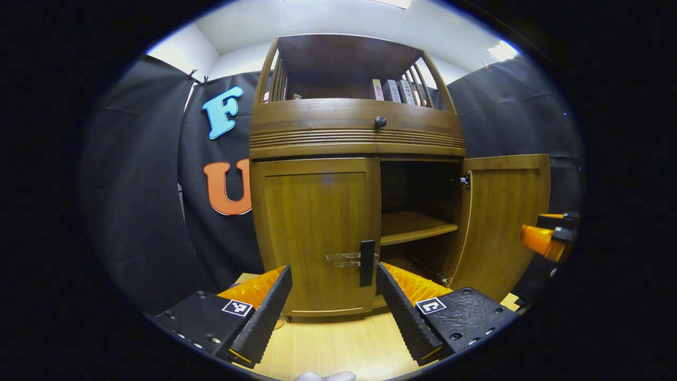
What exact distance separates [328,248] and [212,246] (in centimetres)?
76.3

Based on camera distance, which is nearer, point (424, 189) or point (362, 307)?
point (362, 307)

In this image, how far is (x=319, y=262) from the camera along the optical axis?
34.4cm

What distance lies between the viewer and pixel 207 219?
26.38 inches

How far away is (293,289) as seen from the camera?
1.144 feet

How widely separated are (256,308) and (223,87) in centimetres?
110.7

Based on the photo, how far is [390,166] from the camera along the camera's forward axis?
0.686 m

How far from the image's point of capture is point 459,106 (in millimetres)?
829

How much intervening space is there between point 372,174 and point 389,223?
0.236 metres

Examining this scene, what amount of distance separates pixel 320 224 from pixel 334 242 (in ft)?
0.180

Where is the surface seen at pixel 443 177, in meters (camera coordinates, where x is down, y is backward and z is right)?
(-0.057, -0.461, 0.341)

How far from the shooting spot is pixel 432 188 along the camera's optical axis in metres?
0.528

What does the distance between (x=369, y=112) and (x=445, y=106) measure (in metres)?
0.297

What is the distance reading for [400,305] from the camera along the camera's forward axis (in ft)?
0.259

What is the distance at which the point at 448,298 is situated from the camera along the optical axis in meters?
0.063

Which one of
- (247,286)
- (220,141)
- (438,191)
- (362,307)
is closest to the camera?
(247,286)

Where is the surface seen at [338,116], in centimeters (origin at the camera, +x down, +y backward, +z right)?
(-18.2, -32.1, 0.3)

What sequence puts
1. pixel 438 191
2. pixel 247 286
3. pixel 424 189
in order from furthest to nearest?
pixel 424 189
pixel 438 191
pixel 247 286

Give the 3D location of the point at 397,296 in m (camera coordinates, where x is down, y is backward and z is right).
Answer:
(0.079, -0.089, 0.041)

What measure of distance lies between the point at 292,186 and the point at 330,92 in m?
0.606

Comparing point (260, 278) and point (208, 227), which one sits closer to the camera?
point (260, 278)

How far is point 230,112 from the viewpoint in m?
0.654

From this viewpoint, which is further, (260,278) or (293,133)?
(293,133)
